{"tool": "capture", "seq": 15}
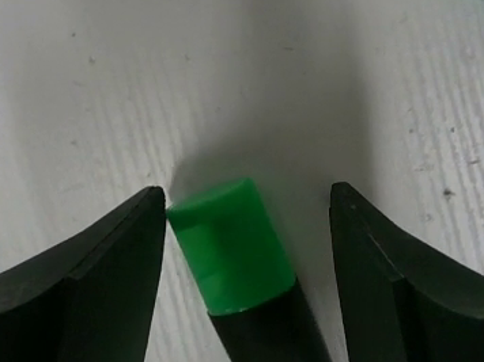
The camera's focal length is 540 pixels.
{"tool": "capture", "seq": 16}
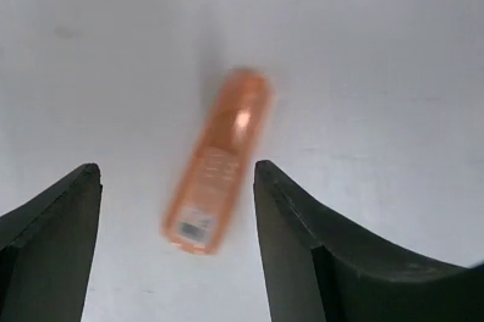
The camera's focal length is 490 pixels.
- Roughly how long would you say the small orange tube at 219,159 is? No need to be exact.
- 9 cm
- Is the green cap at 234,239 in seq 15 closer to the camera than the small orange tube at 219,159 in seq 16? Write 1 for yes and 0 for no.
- 1
